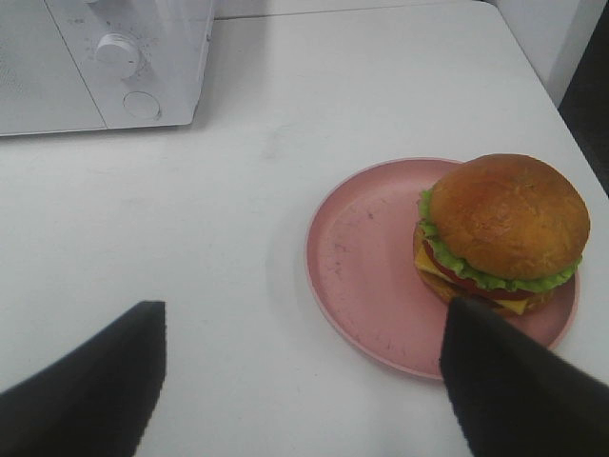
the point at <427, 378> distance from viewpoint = 13 inches
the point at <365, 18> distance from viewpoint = 26 inches
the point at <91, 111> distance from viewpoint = 20 inches
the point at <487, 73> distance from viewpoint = 22 inches
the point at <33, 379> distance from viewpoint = 3 inches
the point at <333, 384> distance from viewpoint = 14 inches
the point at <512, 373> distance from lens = 3 inches
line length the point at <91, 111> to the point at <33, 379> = 19 inches
